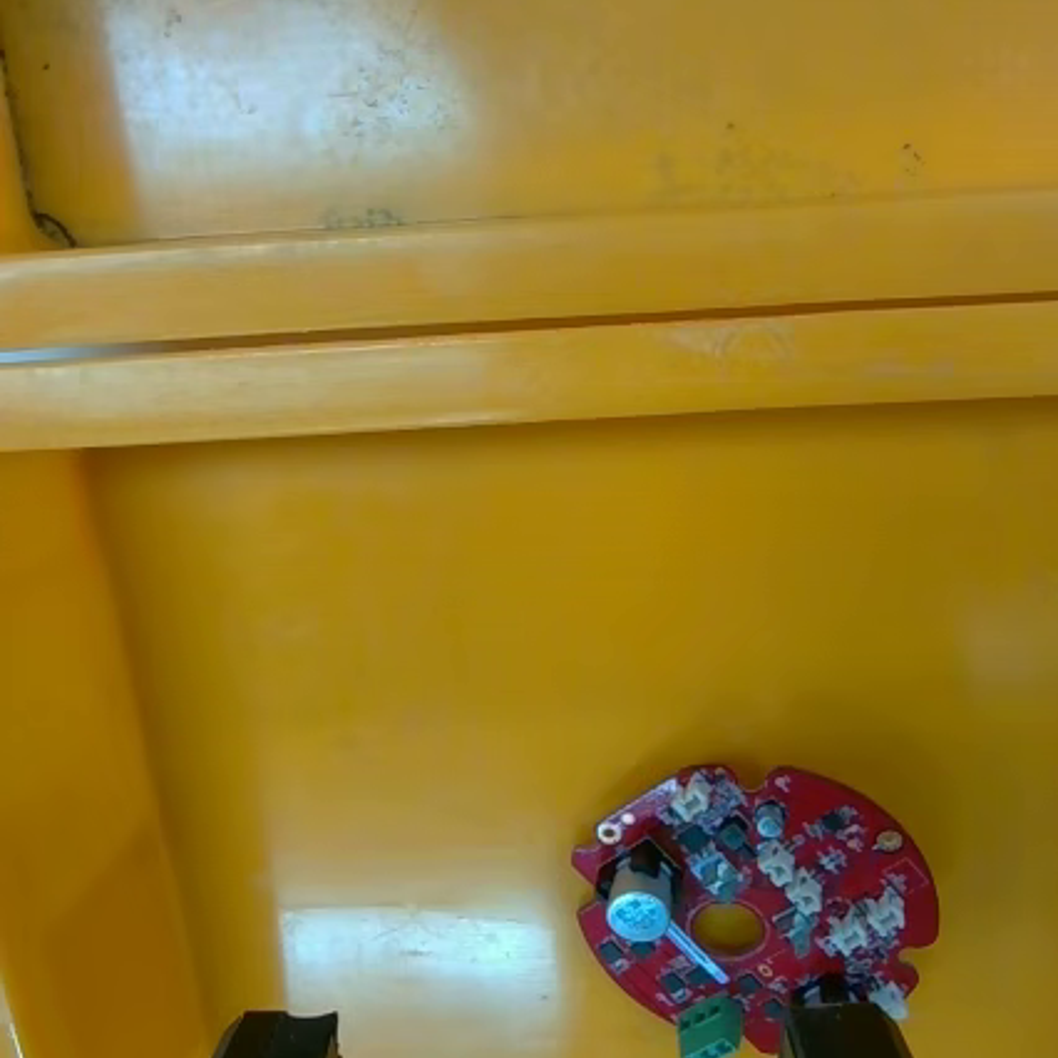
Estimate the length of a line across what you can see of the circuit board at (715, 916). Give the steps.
Actual span ≈ 9.1 cm
Endpoints: (592, 951), (922, 858)
Span in the image = √((922 − 592)² + (951 − 858)²) = 343 px
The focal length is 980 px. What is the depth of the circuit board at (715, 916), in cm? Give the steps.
Distance = focal length × actual span ÷ span in the image = 980 × 9.1 ÷ 343 = 26.0 cm
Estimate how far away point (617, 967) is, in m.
0.267
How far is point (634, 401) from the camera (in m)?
0.161
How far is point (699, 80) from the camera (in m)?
0.204
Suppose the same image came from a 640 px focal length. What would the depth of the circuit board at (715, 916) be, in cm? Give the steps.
Distance = focal length × actual span ÷ span in the image = 640 × 9.1 ÷ 343 = 17.0 cm
